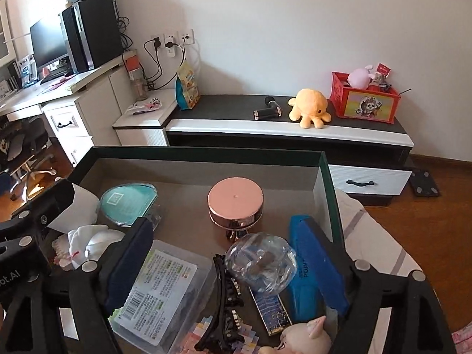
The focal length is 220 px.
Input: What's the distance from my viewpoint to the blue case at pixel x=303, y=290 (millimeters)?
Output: The blue case at pixel x=303, y=290 sits about 143 millimeters away.
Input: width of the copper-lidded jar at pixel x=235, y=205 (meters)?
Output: Roughly 0.044 meters.
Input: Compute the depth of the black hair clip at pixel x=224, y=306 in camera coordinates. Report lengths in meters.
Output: Maybe 0.134 meters.
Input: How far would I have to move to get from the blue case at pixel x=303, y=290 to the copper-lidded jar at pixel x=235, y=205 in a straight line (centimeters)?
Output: About 8.8 centimeters.
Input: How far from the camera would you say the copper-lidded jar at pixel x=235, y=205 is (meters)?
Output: I'd estimate 0.174 meters.
